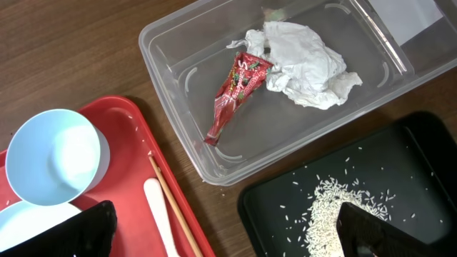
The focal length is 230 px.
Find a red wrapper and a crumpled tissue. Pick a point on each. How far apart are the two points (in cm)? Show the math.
Red wrapper: at (235, 90), depth ≈ 31.5 cm
Crumpled tissue: at (303, 61), depth ≈ 27.4 cm
Gap in the image plane ≈ 8.4 cm
Depth gap = 31.5 - 27.4 = 4.1 cm
Total distance = √(gap in the image plane² + depth gap²) = √(8.4² + 4.1²) = 9.3 cm
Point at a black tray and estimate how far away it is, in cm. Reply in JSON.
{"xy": [428, 143], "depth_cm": 30.5}
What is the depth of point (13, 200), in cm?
31.9
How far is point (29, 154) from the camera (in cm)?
29.8
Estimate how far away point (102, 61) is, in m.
0.35
